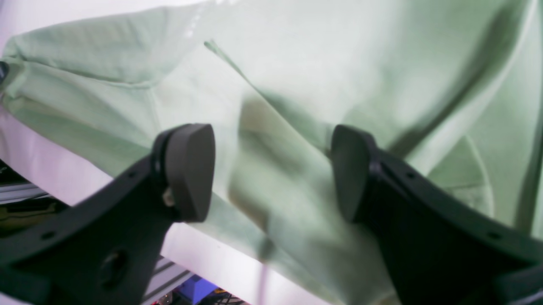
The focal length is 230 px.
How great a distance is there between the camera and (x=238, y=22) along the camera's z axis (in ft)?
0.56

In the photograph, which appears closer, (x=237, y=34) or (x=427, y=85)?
(x=427, y=85)

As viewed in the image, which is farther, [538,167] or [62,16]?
[62,16]

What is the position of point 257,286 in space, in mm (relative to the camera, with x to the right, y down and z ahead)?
(-11, 102, 176)

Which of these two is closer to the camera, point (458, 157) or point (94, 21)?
point (458, 157)

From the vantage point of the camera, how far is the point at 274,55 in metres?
0.16

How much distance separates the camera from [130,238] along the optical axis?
0.221ft

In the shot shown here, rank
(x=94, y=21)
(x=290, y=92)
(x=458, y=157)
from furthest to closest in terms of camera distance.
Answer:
(x=94, y=21), (x=290, y=92), (x=458, y=157)

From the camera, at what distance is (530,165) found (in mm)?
106

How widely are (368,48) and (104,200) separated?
0.14 meters

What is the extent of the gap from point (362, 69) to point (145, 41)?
18.2 centimetres

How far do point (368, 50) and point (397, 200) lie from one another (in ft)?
0.33

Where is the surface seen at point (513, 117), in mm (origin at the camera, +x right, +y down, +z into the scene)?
(115, -17, 109)

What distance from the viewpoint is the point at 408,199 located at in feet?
0.21

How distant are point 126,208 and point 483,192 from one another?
0.454ft

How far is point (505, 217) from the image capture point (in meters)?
0.10

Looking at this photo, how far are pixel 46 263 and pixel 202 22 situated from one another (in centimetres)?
18.7

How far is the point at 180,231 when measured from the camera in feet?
0.68

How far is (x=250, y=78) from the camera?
160mm

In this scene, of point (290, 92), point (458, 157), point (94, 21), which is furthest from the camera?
point (94, 21)

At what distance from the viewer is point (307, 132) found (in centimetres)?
14.9

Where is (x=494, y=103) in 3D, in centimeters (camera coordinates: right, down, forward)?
(10.8, -2.4, 11.1)

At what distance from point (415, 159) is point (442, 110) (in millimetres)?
36
